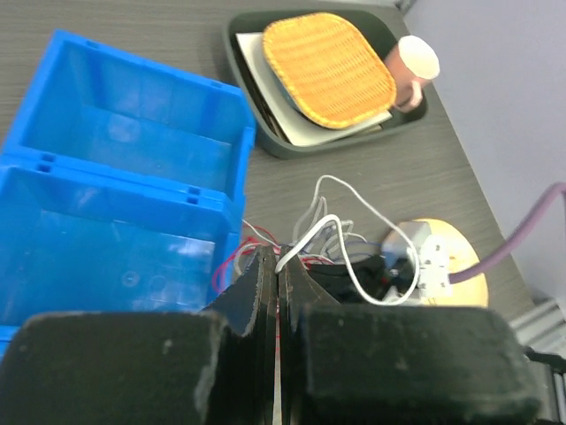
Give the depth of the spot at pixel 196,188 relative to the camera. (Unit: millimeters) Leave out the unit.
356
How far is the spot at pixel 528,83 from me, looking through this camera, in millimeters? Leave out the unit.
629
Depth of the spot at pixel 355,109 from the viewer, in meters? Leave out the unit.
0.526
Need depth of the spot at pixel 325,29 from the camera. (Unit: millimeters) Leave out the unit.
564
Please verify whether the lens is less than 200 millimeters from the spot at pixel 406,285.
no
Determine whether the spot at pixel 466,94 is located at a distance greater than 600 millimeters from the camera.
yes
